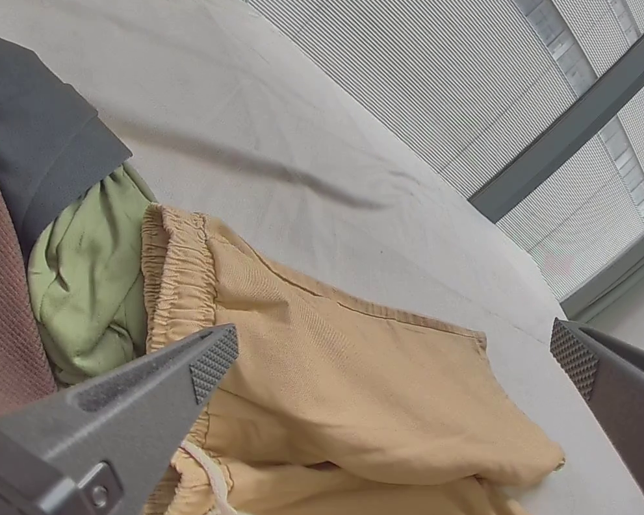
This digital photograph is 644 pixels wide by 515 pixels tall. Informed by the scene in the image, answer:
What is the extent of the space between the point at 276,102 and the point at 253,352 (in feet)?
1.511

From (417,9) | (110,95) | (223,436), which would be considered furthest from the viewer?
(417,9)

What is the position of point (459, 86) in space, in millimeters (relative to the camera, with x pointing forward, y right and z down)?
(1031, 490, -605)

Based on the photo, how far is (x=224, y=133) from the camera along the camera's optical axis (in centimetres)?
35.8

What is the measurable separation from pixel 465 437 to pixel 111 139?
327 mm

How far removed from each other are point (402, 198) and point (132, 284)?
0.574 m

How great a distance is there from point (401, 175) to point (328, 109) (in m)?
0.234

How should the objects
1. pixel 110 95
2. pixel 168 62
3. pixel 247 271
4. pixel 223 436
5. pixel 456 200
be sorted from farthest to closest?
pixel 456 200 > pixel 168 62 > pixel 110 95 > pixel 247 271 > pixel 223 436

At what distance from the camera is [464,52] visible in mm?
944

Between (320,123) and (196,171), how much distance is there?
36.5cm

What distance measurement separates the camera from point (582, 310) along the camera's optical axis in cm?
163.4

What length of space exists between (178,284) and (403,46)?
3.562 ft

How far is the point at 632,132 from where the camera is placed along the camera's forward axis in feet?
3.451

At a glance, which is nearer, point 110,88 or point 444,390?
point 110,88

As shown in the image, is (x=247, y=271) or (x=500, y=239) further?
(x=500, y=239)

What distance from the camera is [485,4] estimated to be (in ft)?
2.685

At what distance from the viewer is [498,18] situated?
2.789ft

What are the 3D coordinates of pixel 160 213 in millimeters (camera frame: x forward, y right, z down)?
(189, -93, -21)

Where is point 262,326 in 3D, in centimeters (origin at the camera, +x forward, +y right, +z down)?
(17.7, -3.0, 3.6)

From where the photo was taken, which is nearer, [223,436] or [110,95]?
[223,436]

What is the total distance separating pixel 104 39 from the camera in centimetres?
28.1

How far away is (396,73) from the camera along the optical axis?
99.8 centimetres

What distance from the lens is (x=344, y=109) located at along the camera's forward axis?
0.815m
